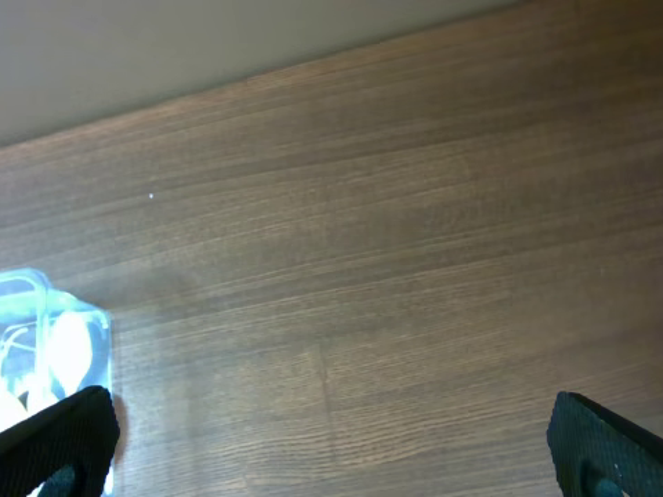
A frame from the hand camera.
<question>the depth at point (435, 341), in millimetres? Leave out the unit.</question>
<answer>368</answer>
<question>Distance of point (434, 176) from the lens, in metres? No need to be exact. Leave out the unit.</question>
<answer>0.41</answer>
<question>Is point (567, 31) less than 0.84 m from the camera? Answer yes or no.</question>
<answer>Yes.</answer>
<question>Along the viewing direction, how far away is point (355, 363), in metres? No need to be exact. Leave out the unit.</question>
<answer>0.37</answer>
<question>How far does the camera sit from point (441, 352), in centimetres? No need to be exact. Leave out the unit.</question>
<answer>37</answer>
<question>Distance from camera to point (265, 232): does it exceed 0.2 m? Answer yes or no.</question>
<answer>Yes.</answer>
